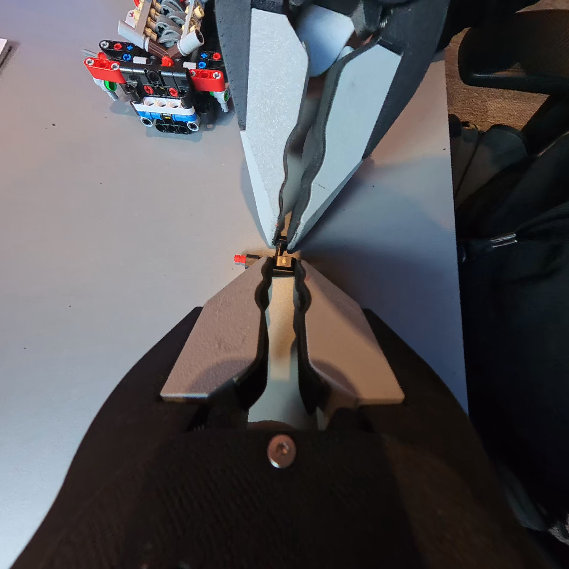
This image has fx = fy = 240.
The distance from the camera to the black connector at pixel x=283, y=261 is 5.9 inches.
Between point x=549, y=353 and point x=244, y=321, the lens is nearest to point x=244, y=321.
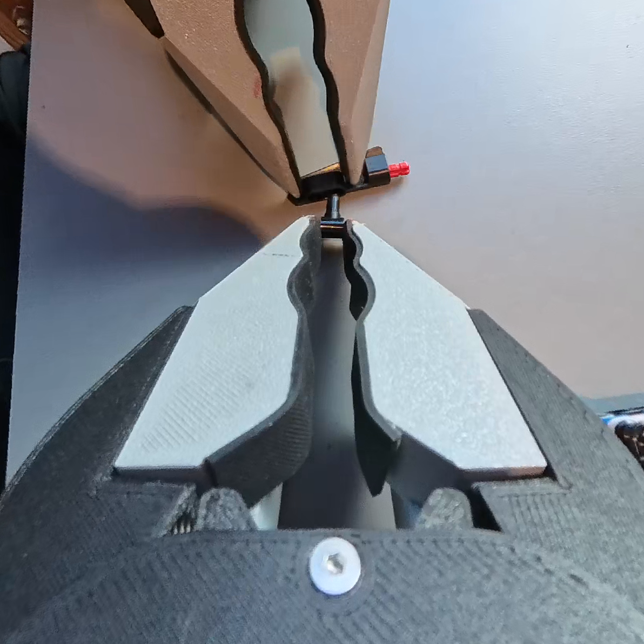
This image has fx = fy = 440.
The distance from the camera to the beam at pixel x=373, y=169 is 5.9 inches.
Between point x=170, y=356 and the grey table at pixel x=600, y=141, the lens is nearest to point x=170, y=356.
